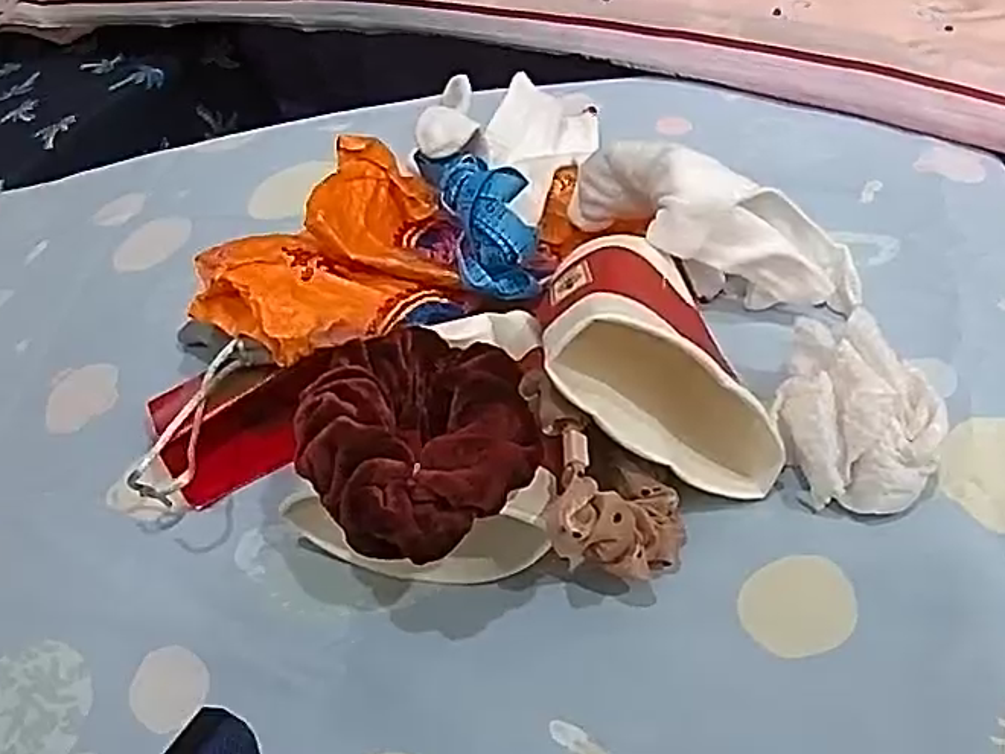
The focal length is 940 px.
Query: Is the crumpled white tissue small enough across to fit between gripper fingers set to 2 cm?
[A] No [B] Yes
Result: [A]
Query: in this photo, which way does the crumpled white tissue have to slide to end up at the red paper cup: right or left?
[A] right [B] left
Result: [B]
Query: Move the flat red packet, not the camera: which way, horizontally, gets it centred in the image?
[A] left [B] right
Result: [B]
